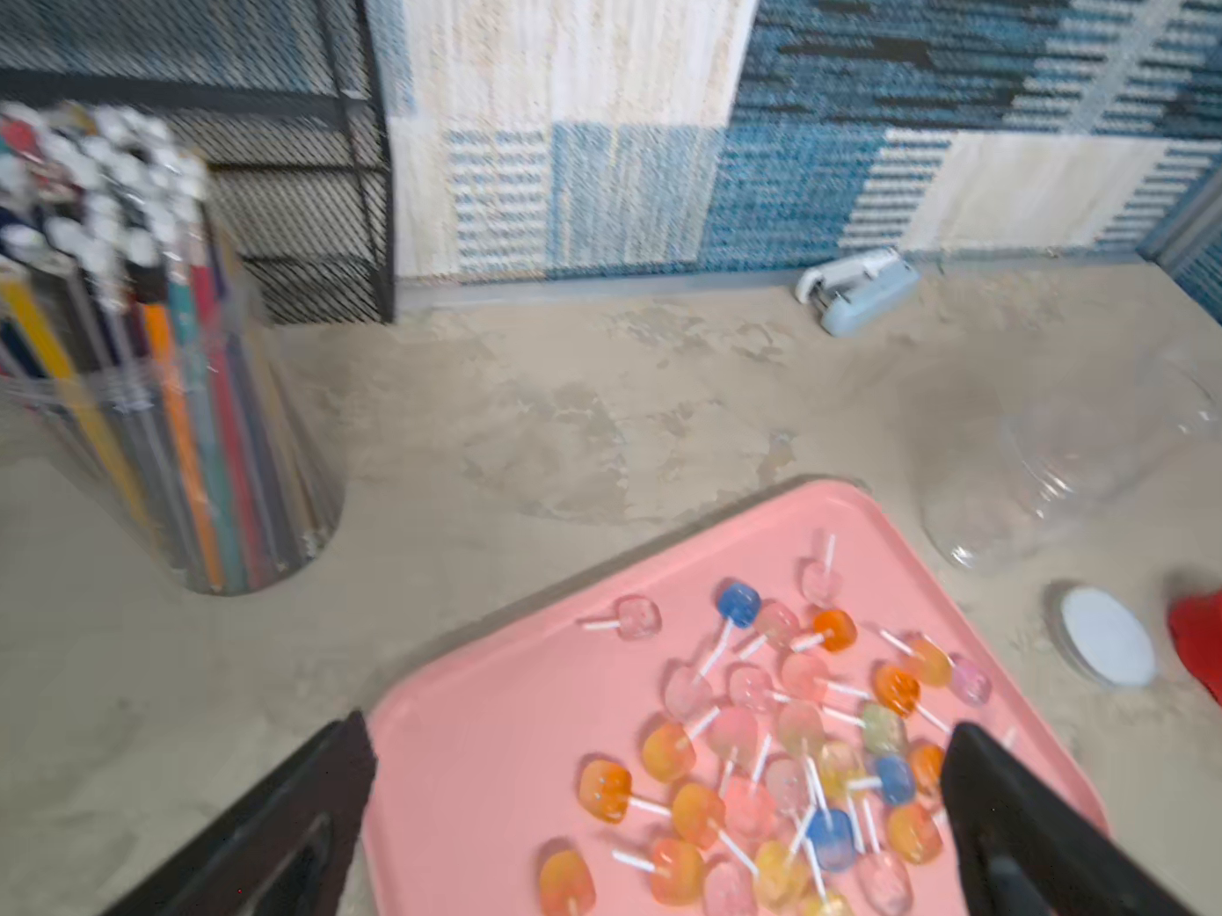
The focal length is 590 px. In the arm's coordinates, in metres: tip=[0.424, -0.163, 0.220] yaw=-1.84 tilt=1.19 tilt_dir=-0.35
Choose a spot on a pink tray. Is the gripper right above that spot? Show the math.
Pink tray: at (488, 730)
Spot straight below the gripper: (574, 881)
Offset right in the picture ≈ -0.042 m
Offset up in the picture ≈ 0.052 m
Picture right, in the arm's axes = (cos(yaw), sin(yaw)) = (cos(-1.84), sin(-1.84)) = (-0.266, -0.964)
Picture up, in the arm's axes = (-sin(yaw), cos(yaw)) = (0.964, -0.266)
Move = offset right × picture right + offset up × picture up = -0.042 × (-0.266, -0.964) + 0.052 × (0.964, -0.266) = (0.061, 0.027) m
Goal = tip + move = (0.424, -0.163) + (0.061, 0.027) = (0.485, -0.136) m
Length of the move = √(0.061² + 0.027²) = 0.067 m
Lined up (within 0.02 m)? 0.067 ≥ 0.02, so no
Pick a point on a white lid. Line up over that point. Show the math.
White lid: at (1109, 643)
Spot straight below the gripper: (574, 881)
Offset right in the picture ≈ 0.298 m
Offset up in the picture ≈ 0.105 m
Picture right, in the arm's axes = (cos(yaw), sin(yaw)) = (cos(-1.84), sin(-1.84)) = (-0.266, -0.964)
Picture up, in the arm's axes = (-sin(yaw), cos(yaw)) = (0.964, -0.266)
Move = offset right × picture right + offset up × picture up = 0.298 × (-0.266, -0.964) + 0.105 × (0.964, -0.266) = (0.022, -0.315) m
Goal = tip + move = (0.424, -0.163) + (0.022, -0.315) = (0.446, -0.478) m
Length of the move = √(0.022² + (-0.315)²) = 0.316 m
Lined up already (within 0.02 m)? 0.316 ≥ 0.02, so no
